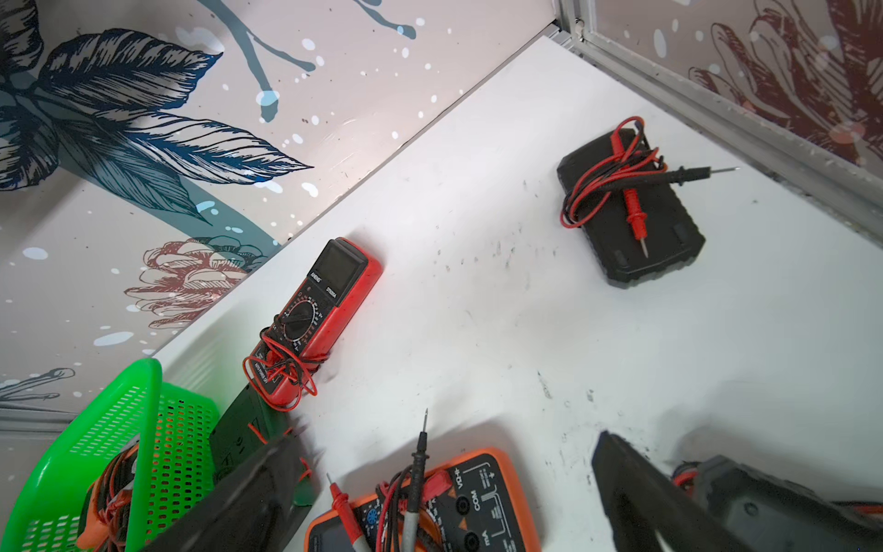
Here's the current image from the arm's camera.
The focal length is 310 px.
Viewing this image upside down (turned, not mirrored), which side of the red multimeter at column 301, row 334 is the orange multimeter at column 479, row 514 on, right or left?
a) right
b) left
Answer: b)
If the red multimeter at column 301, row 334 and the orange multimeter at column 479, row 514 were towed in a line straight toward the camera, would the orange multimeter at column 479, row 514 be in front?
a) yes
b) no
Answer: a)
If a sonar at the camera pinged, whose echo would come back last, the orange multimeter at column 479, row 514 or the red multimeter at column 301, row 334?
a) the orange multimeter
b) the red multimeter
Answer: b)
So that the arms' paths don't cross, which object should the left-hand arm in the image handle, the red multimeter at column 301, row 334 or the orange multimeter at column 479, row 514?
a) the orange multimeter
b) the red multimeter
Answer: b)
